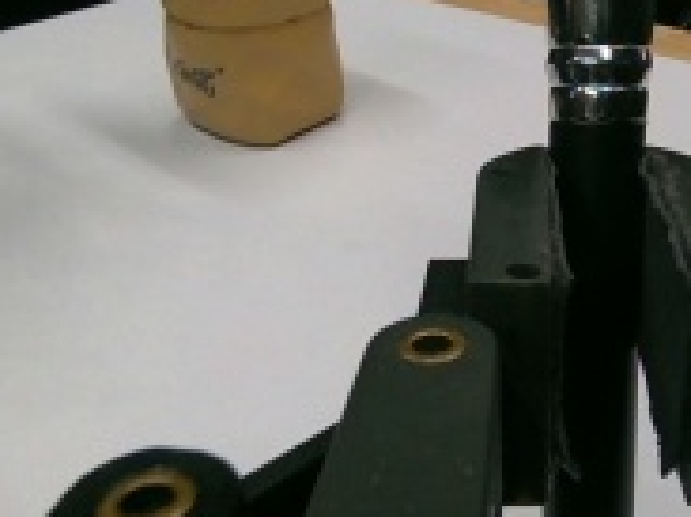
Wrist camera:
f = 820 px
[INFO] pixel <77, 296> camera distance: 0.31 m
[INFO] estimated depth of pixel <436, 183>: 0.34 m
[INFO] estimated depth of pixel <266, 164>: 0.38 m
